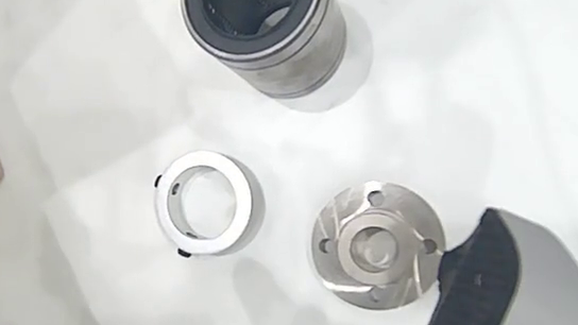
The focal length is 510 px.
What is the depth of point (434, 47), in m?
0.21
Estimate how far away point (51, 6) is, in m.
0.29
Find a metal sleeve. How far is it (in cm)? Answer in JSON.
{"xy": [265, 5], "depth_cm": 22.7}
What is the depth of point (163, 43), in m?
0.26
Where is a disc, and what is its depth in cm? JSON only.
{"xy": [376, 240], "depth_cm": 22.6}
